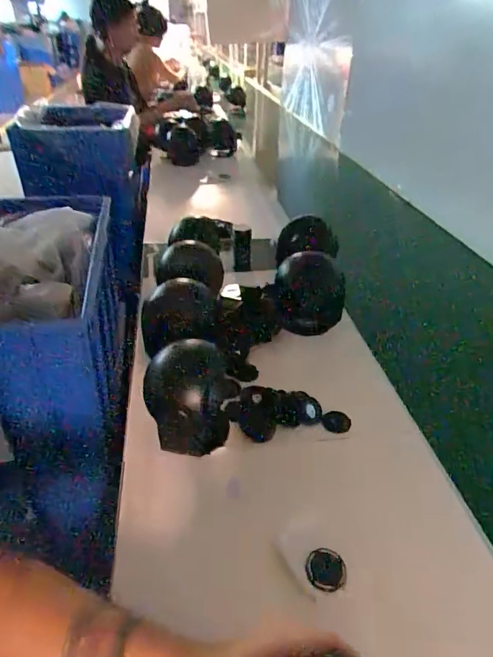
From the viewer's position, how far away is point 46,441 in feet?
2.25

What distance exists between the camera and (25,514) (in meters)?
0.64

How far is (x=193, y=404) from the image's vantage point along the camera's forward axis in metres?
0.55

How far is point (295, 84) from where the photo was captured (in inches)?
97.41

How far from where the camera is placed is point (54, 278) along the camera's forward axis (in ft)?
2.63

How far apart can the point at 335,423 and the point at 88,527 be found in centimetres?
37.8

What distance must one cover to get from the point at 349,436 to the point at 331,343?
20.0cm

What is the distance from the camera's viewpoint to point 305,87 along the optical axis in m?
2.36

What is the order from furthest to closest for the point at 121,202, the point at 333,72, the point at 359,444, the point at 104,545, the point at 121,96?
1. the point at 121,96
2. the point at 333,72
3. the point at 121,202
4. the point at 104,545
5. the point at 359,444

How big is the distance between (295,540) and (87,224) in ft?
2.21

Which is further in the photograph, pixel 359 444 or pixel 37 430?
pixel 37 430

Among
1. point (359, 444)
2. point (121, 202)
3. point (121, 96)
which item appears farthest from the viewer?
point (121, 96)

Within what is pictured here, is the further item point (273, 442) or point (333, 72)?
point (333, 72)

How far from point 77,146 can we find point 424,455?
1.61 meters

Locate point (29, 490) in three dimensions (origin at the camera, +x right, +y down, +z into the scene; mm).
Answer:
(-317, 237, 655)

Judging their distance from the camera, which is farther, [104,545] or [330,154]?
[330,154]

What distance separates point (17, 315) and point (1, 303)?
36 mm

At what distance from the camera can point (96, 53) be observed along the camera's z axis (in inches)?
90.34

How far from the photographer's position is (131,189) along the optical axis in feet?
5.37

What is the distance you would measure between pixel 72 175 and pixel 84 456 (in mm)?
1371

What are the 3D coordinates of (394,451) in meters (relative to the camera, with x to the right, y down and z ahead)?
(0.180, 0.149, 0.544)

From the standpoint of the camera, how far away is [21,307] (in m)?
0.75

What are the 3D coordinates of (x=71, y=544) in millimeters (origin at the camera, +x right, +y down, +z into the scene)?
(-245, 303, 629)
